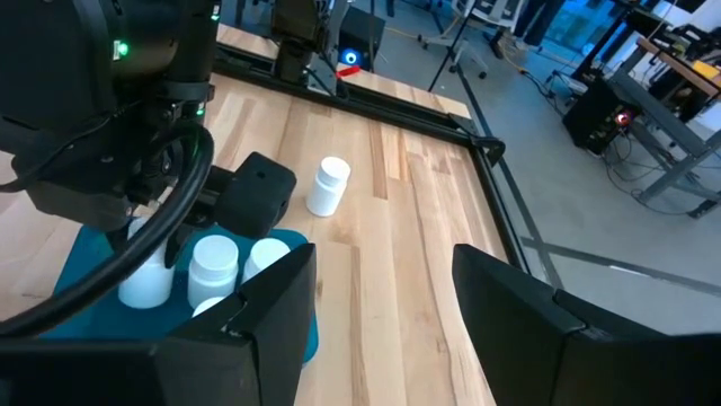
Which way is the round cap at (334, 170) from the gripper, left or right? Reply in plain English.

Left, that's it.

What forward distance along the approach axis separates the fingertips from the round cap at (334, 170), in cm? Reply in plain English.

32.1 cm ahead.

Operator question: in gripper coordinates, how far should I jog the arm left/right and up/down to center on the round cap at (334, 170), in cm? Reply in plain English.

Go 4.0 cm to the left and 6.3 cm down.

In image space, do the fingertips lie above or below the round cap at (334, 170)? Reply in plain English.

The fingertips appear below the round cap at (334, 170) in the camera image.

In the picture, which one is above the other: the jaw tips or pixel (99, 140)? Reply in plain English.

In the picture, pixel (99, 140) is above the jaw tips.

